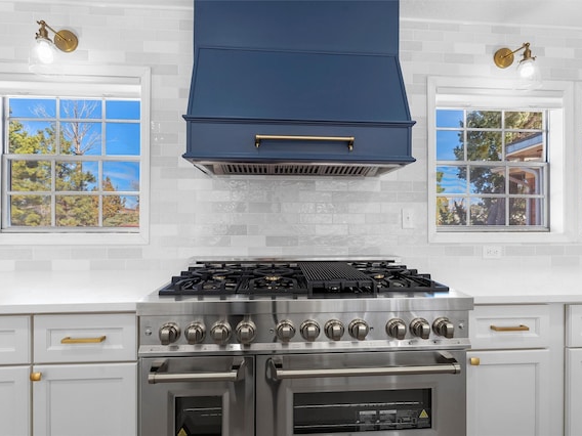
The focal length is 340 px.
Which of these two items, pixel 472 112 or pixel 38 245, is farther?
pixel 472 112

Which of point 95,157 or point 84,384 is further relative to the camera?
point 95,157

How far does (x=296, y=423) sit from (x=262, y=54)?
1.64 m

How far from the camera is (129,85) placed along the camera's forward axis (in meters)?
2.15

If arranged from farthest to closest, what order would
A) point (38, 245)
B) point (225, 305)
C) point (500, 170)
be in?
point (500, 170) > point (38, 245) > point (225, 305)

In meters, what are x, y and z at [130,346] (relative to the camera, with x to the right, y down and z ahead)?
(-0.65, 0.52, 1.40)

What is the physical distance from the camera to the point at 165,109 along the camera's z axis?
2135mm

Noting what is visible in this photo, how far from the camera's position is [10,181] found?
2.23m

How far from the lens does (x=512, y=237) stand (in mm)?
2302

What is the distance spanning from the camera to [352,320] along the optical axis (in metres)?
1.29

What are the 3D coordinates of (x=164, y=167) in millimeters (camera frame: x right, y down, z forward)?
(-785, -315, 2131)

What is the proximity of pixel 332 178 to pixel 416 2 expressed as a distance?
117 cm

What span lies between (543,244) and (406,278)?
4.51 feet

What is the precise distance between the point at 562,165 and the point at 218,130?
2.31 meters

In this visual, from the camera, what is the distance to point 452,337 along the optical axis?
4.33 feet

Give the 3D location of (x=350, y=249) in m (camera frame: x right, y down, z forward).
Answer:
(0.39, 0.20, 2.20)

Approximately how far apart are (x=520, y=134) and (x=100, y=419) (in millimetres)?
3052

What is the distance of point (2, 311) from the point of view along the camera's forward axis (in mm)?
1344

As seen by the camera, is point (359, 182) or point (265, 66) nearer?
point (265, 66)

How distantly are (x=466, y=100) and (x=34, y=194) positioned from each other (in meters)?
2.94

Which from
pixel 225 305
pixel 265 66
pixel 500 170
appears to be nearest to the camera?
pixel 225 305

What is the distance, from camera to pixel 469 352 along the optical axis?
1519mm

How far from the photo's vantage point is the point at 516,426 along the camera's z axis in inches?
60.2
